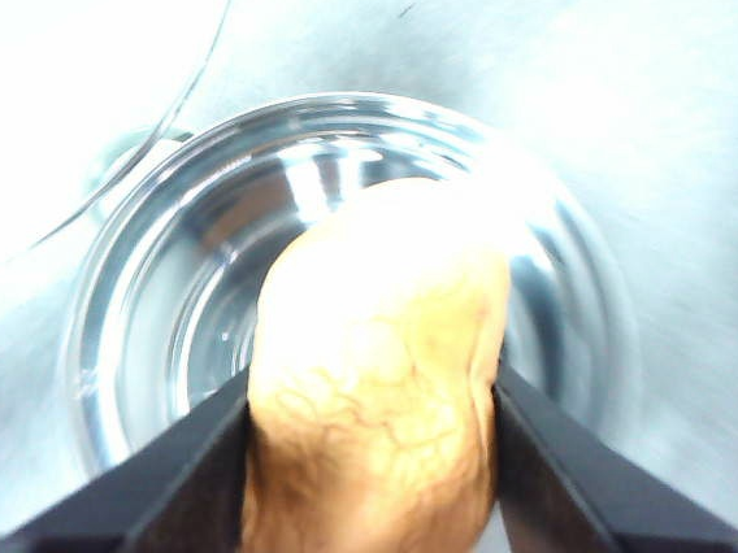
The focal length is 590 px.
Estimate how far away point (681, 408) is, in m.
0.382
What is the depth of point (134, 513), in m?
0.072
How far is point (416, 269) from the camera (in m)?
0.103
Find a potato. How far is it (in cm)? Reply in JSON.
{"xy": [382, 303], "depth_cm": 10.0}
